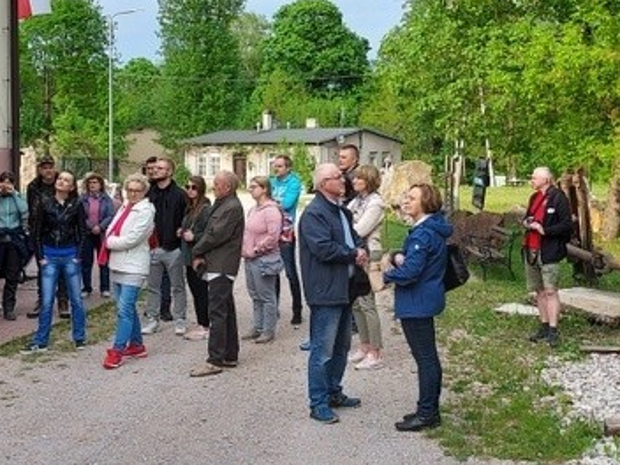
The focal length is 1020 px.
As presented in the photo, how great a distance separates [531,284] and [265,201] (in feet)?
10.4

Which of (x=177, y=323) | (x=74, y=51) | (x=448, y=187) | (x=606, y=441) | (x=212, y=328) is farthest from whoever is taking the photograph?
(x=74, y=51)

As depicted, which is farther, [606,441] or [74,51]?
[74,51]

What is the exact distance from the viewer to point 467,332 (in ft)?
35.5

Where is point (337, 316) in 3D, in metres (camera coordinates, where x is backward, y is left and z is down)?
(-7.14, -0.19, 0.57)

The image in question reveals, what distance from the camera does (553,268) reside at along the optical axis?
390 inches

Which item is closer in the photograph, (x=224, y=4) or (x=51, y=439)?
(x=51, y=439)

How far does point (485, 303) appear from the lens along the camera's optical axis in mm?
12704

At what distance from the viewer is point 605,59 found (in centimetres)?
1401

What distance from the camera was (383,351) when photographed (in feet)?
32.8

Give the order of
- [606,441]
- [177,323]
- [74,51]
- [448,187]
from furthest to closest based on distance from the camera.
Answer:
[74,51] > [448,187] > [177,323] > [606,441]

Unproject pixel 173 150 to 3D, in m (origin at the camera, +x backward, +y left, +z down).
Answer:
(-57.03, 7.59, -4.60)

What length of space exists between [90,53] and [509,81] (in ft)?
169

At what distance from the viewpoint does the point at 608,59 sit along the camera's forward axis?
45.9 ft

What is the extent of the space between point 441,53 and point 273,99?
48.4 m

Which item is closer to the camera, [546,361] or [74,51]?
[546,361]

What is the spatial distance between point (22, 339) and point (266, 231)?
260 centimetres

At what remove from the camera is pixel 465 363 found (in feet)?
30.3

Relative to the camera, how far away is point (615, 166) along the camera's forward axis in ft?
48.5

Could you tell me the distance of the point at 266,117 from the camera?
69028 mm

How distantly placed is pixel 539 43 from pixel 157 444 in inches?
400

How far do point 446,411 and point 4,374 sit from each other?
12.3ft

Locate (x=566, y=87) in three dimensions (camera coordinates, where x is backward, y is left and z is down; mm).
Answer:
(-14487, -3694, -2093)
